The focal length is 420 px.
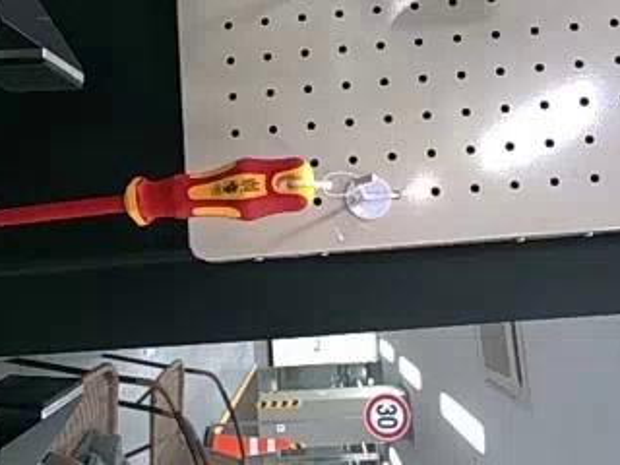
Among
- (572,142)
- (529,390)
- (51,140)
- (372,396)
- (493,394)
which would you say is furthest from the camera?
(372,396)

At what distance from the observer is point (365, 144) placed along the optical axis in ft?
1.04

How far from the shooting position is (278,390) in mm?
2978

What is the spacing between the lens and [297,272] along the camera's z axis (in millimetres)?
344

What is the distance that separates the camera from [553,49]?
1.069 ft

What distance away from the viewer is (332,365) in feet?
9.81

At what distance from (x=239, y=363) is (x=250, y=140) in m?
2.88

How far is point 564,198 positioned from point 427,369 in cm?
255.3

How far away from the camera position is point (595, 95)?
1.063 feet

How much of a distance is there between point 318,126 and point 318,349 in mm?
2824

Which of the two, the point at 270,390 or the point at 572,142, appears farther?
the point at 270,390

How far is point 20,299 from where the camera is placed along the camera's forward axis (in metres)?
0.34

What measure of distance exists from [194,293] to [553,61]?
330mm

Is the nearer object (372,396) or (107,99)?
(107,99)

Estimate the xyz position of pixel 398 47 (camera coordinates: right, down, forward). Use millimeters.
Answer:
(66, -141, 324)

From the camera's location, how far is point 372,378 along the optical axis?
298.3 centimetres

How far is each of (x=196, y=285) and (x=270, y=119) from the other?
0.15 meters

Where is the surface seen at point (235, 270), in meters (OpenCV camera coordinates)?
(-0.062, 0.031, 0.344)

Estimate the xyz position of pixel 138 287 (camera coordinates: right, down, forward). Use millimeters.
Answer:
(-143, 46, 341)

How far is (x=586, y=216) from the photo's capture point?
12.43 inches

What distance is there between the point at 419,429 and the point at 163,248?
9.144 ft

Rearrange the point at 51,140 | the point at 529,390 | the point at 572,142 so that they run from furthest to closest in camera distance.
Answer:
the point at 529,390, the point at 51,140, the point at 572,142

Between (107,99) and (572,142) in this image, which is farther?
(107,99)
